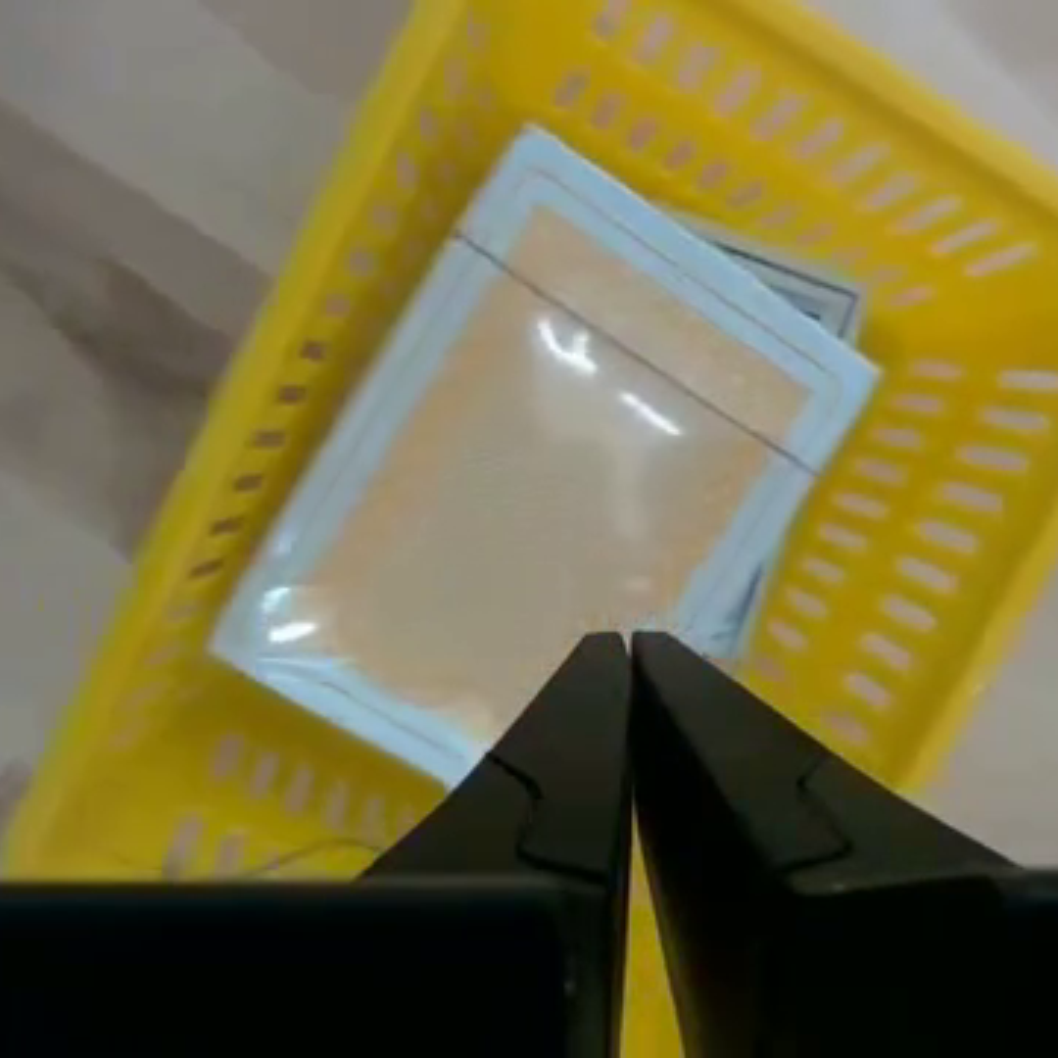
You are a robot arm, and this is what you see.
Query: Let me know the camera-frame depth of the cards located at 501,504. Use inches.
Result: ~5.7 in
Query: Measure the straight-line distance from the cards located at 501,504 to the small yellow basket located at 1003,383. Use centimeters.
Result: ~8.6 cm
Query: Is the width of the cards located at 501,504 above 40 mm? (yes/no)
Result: Yes
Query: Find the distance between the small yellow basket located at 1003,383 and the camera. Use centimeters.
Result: ~15.8 cm
